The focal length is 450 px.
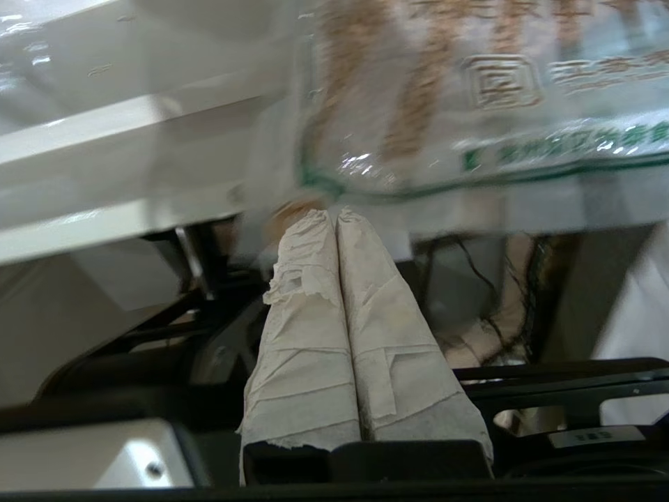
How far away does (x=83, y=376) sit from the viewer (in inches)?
14.79

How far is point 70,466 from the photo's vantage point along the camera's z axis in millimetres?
261

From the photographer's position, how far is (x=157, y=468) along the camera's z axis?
10.49 inches

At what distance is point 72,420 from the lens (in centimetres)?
29.3

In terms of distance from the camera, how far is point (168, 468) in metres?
0.265

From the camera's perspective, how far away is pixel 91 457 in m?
0.264

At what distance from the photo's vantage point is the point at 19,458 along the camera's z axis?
0.897 ft

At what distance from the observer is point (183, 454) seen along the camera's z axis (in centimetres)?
26.6

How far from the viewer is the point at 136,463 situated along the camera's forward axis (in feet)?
0.861
